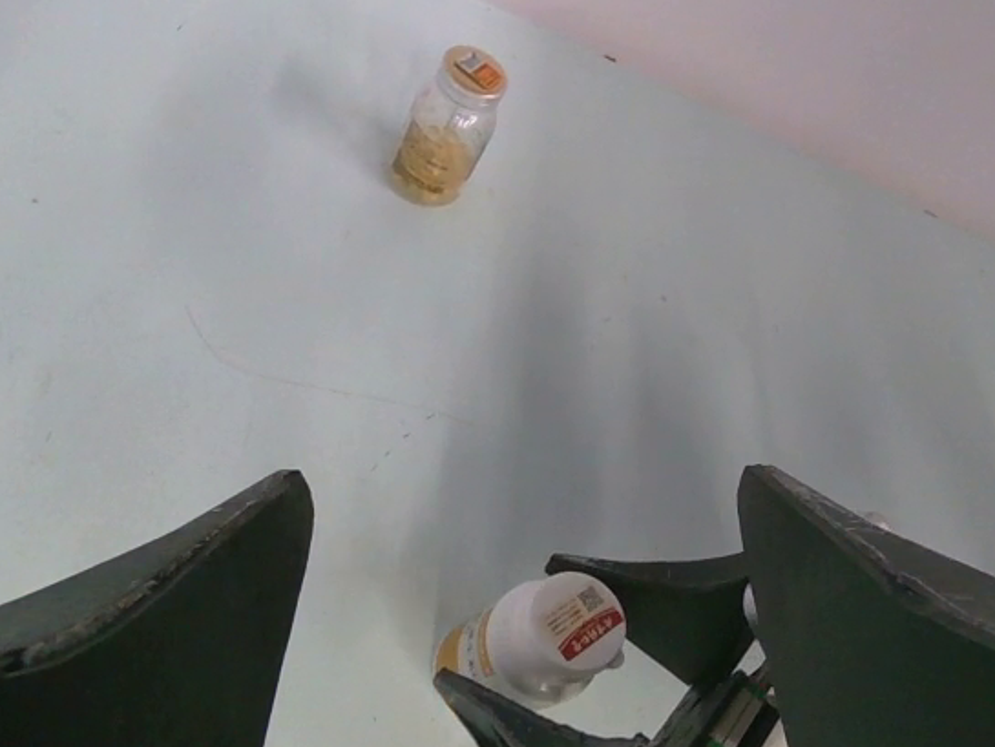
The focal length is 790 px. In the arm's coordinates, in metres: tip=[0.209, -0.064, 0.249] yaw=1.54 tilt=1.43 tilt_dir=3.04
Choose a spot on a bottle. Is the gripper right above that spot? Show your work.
Bottle: pixel (453, 121)
Where the gripper would land: (294, 701)
Gap right in the picture ≈ 0.033 m
Gap up in the picture ≈ 0.312 m
Picture right, in the arm's axes = (cos(yaw), sin(yaw)) = (cos(1.54), sin(1.54)) = (0.031, 1.000)
Picture up, in the arm's axes = (-sin(yaw), cos(yaw)) = (-1.000, 0.031)
Move = gap right · picture right + gap up · picture up = 0.033 · (0.031, 1.000) + 0.312 · (-1.000, 0.031) = (-0.311, 0.043) m
New position = tip + move = (0.209, -0.064) + (-0.311, 0.043) = (-0.102, -0.021) m
Distance to move = √((-0.311)² + 0.043²) = 0.314 m
Lined up (within 0.02 m)? 0.314 ≥ 0.02, so no
